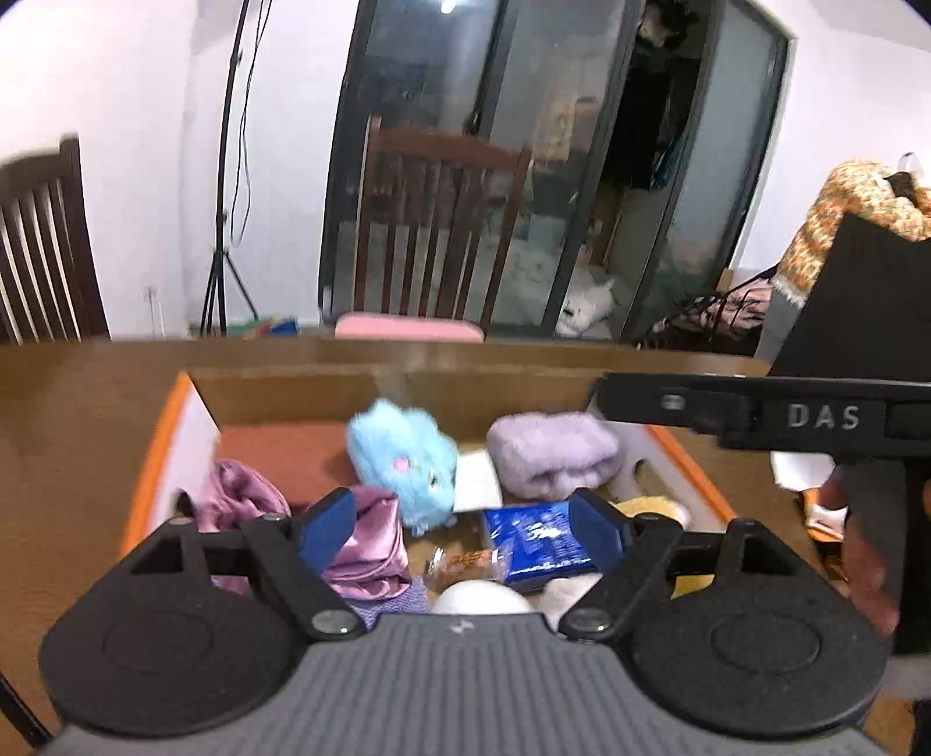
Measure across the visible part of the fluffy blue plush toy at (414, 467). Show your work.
Real size: about 7.8 cm
Edge pixels: (361, 413), (453, 507)
Size in pixels = sqrt((453 - 361)^2 + (507 - 413)^2) = 132 px
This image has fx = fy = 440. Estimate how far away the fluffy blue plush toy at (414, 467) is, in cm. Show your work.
Depth = focal length * real size / size in pixels = 440 * 7.8 / 132 = 26.0 cm
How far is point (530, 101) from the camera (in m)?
1.564
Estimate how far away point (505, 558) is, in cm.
23.4
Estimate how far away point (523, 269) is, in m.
2.071
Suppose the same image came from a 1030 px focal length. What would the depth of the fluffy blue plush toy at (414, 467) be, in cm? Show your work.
Depth = focal length * real size / size in pixels = 1030 * 7.8 / 132 = 60.9 cm
